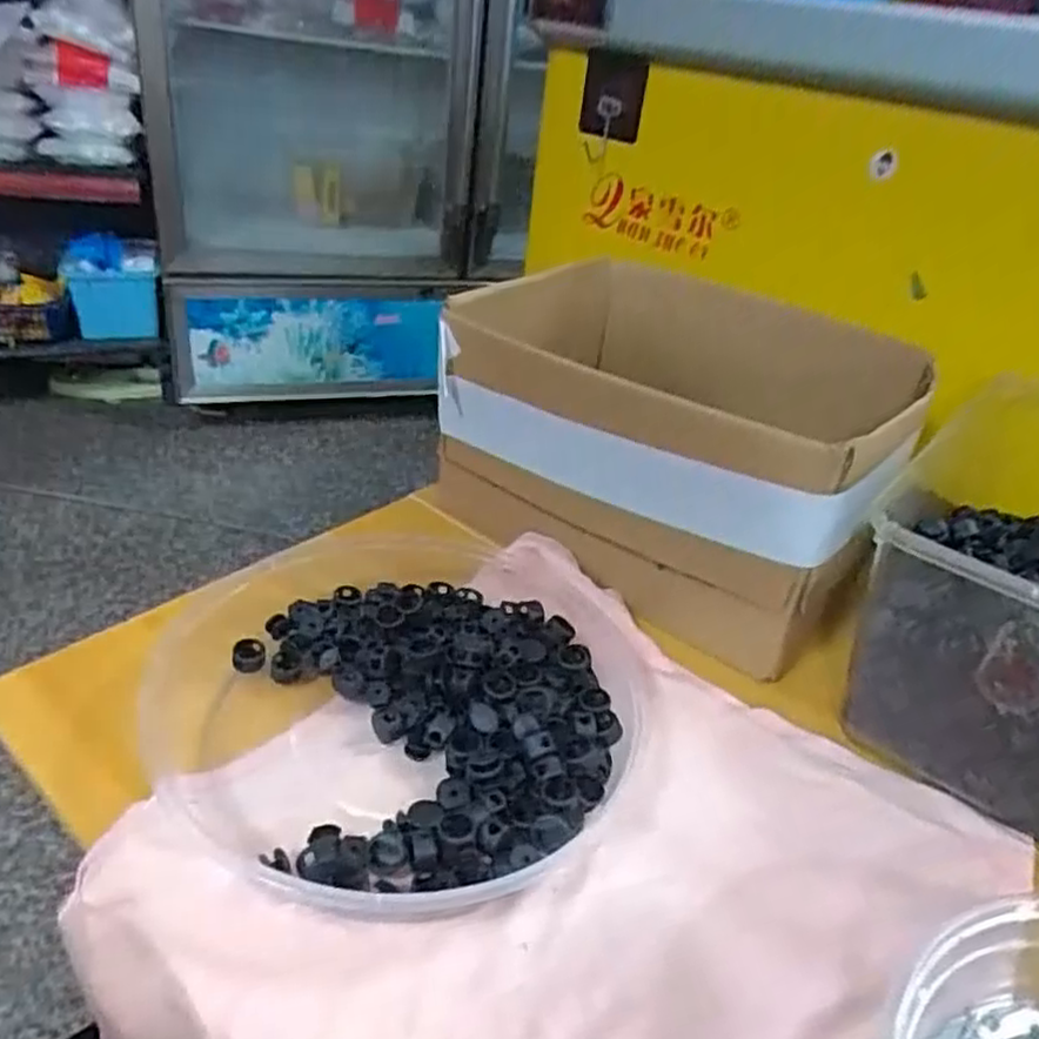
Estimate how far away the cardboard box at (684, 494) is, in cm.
58.3
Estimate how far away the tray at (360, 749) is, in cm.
42.4
